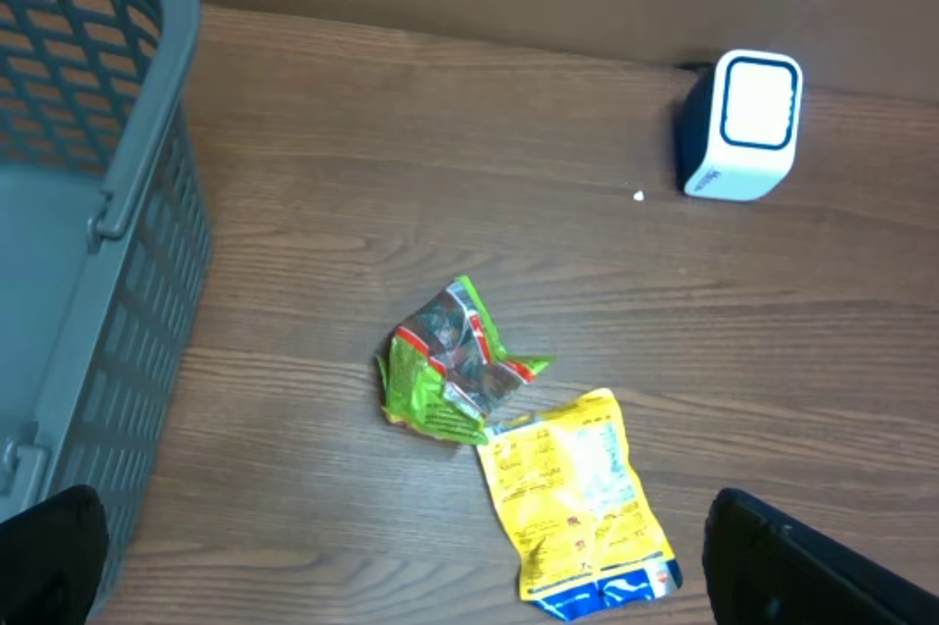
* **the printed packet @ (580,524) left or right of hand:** right
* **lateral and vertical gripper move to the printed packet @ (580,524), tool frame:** 15.3 cm to the right and 29.4 cm down
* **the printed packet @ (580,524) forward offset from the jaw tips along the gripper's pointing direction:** 28.2 cm
